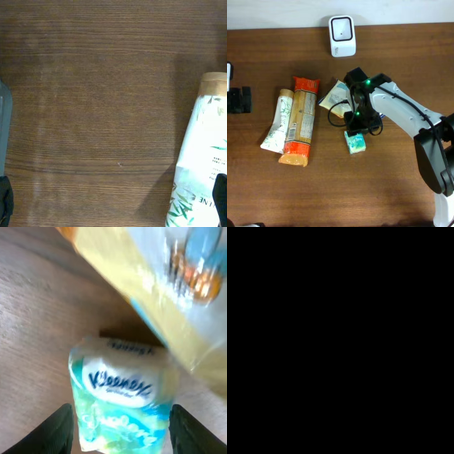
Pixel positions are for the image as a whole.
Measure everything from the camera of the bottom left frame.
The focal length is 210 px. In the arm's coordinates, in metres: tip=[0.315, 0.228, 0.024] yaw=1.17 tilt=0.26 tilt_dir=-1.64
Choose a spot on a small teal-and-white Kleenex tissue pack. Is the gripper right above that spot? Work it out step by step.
Small teal-and-white Kleenex tissue pack: pixel (122, 397)
Where the gripper would land: (120, 413)
Gap right in the picture ≈ 0.000 m
Gap up in the picture ≈ 0.010 m
Picture right, in the arm's axes = (cos(yaw), sin(yaw)) = (cos(1.17), sin(1.17)) = (0.390, 0.921)
Picture up, in the arm's axes = (-sin(yaw), cos(yaw)) = (-0.921, 0.390)
Move = gap right · picture right + gap up · picture up = 0.000 · (0.390, 0.921) + 0.010 · (-0.921, 0.390) = (-0.009, 0.004) m
Goal = tip + move = (0.315, 0.228) + (-0.009, 0.004) = (0.306, 0.232) m
Length of the move = √((-0.009)² + 0.004²) = 0.010 m
Lined up (within 0.02 m)? 0.010 < 0.02, so yes
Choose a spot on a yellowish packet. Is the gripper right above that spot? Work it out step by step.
Yellowish packet: pixel (173, 309)
Where the gripper would land: (120, 413)
Gap right in the picture ≈ 0.018 m
Gap up in the picture ≈ 0.043 m
Picture right, in the arm's axes = (cos(yaw), sin(yaw)) = (cos(1.17), sin(1.17)) = (0.390, 0.921)
Picture up, in the arm's axes = (-sin(yaw), cos(yaw)) = (-0.921, 0.390)
Move = gap right · picture right + gap up · picture up = 0.018 · (0.390, 0.921) + 0.043 · (-0.921, 0.390) = (-0.033, 0.033) m
Goal = tip + move = (0.315, 0.228) + (-0.033, 0.033) = (0.282, 0.261) m
Length of the move = √((-0.033)² + 0.033²) = 0.047 m
Lined up (within 0.02 m)? 0.047 ≥ 0.02, so no
